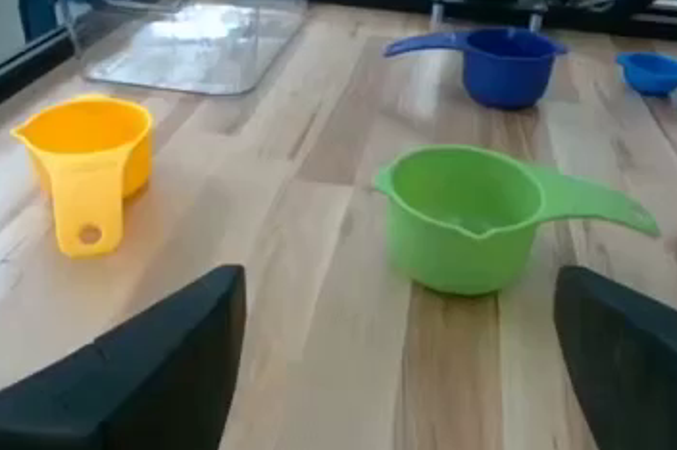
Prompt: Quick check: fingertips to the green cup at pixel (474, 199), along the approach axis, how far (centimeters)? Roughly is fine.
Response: 23

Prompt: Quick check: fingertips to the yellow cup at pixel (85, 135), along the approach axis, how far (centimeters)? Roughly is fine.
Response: 27

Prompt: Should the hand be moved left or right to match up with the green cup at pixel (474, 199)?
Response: right

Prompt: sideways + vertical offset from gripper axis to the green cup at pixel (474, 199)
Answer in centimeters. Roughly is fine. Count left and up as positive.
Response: (-6, -7)

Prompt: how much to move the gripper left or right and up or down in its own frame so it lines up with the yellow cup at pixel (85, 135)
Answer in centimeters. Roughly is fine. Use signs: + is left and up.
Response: (17, -4)

